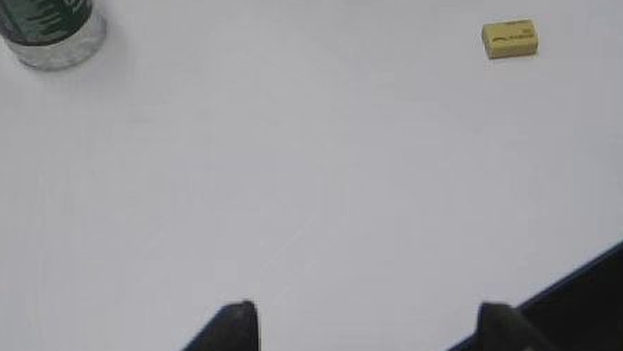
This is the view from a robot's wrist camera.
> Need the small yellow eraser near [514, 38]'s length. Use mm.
34 mm
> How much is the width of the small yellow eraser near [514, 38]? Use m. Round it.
0.02 m
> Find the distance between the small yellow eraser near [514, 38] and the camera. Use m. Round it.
0.44 m
